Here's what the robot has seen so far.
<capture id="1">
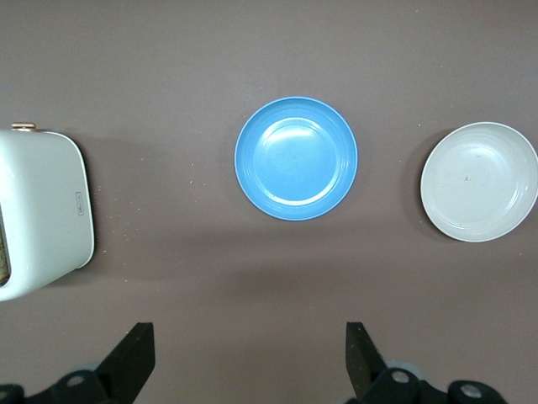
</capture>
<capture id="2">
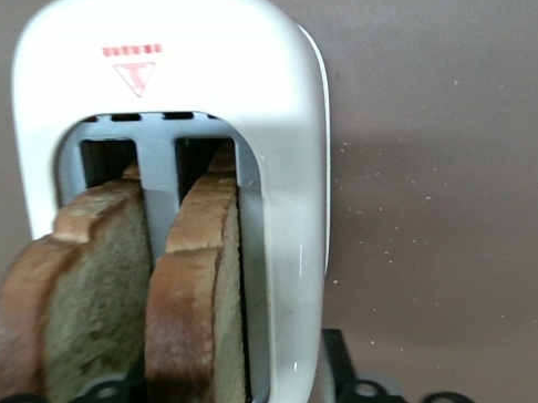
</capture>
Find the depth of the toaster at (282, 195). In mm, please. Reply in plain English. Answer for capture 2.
Judging by eye, the toaster at (282, 195) is 168 millimeters from the camera.
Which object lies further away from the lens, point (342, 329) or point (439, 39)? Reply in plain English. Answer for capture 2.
Comparing point (342, 329) with point (439, 39), the object at greater depth is point (342, 329).
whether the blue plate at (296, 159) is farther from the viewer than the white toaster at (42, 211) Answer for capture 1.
Yes
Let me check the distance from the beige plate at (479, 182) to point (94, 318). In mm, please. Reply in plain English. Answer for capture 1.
Taking depth into account, the beige plate at (479, 182) and point (94, 318) are 715 millimeters apart.
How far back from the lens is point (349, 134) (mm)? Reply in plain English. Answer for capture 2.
From the lens, point (349, 134) is about 317 millimeters away.
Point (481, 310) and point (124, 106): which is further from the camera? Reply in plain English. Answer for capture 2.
Given point (481, 310) and point (124, 106), the farther one from the lens is point (481, 310).
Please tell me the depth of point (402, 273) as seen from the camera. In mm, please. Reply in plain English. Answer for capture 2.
The distance between the lens and point (402, 273) is 343 millimeters.
